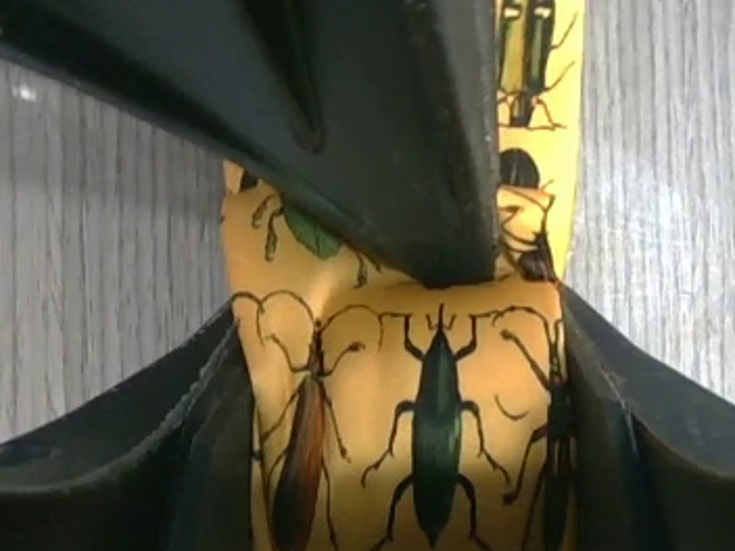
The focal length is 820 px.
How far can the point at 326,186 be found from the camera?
105 mm

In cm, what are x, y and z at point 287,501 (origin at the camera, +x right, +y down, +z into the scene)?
(-0.8, 2.3, 8.8)

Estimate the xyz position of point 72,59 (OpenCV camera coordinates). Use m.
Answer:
(-0.035, -0.025, 0.097)

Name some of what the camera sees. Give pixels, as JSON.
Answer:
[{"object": "tie", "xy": [431, 470]}]

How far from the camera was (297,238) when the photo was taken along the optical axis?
11.6 cm

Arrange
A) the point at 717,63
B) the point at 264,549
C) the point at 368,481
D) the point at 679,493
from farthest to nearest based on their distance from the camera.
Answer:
the point at 717,63, the point at 368,481, the point at 264,549, the point at 679,493

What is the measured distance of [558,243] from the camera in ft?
0.392

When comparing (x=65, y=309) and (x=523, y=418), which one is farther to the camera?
(x=65, y=309)

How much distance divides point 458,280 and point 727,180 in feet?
0.227

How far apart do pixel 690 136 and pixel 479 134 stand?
0.073m

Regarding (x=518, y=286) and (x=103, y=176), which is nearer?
(x=518, y=286)

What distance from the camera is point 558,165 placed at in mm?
120

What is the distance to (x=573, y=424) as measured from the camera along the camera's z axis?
0.084 meters

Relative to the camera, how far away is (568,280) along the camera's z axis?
153 mm

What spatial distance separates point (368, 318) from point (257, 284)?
0.053 feet

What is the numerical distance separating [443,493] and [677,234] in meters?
0.077

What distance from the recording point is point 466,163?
0.314ft

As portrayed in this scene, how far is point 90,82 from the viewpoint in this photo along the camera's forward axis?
0.098m
